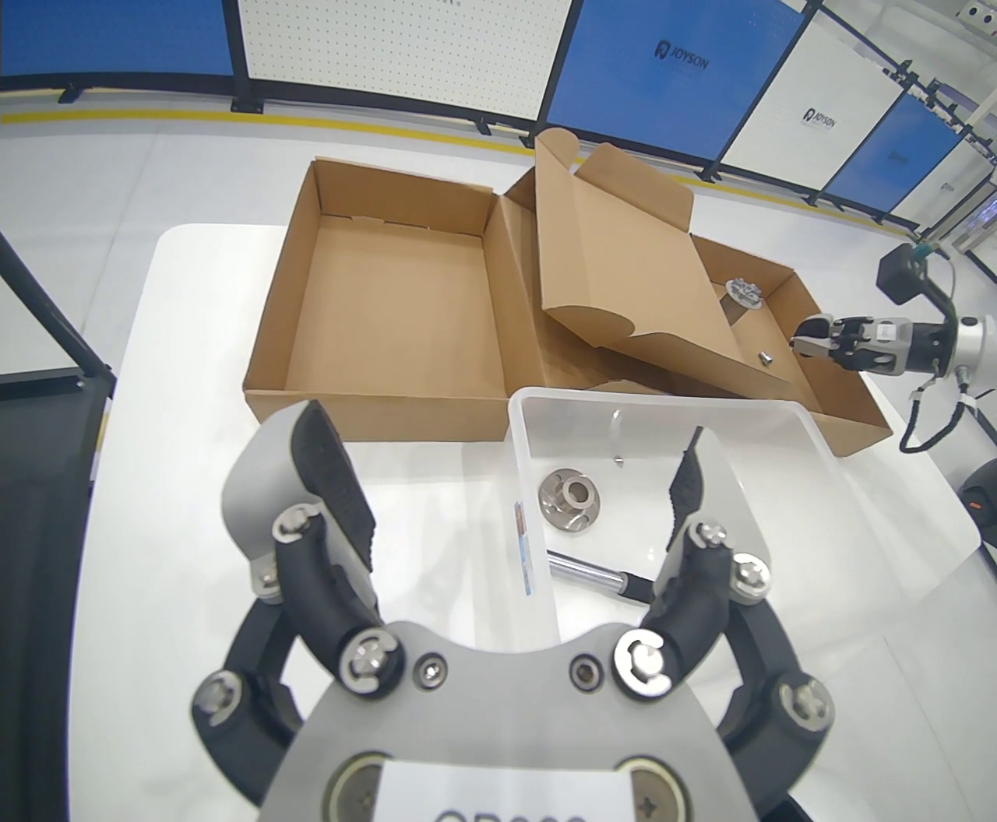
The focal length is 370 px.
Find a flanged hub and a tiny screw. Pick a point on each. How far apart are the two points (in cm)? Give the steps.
Flanged hub: pixel (571, 498), depth ≈ 33.3 cm
Tiny screw: pixel (766, 358), depth ≈ 52.3 cm
Offset across the image ≈ 35.8 cm
Depth offset = 52.3 - 33.3 = 19.0 cm
Distance = √(offset across the image² + depth offset²) = √(35.8² + 19.0²) = 40.5 cm
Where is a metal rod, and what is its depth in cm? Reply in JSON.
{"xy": [592, 578], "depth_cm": 29.7}
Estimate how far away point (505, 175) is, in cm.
175.2
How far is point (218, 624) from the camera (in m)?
0.236
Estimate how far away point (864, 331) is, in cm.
37.4
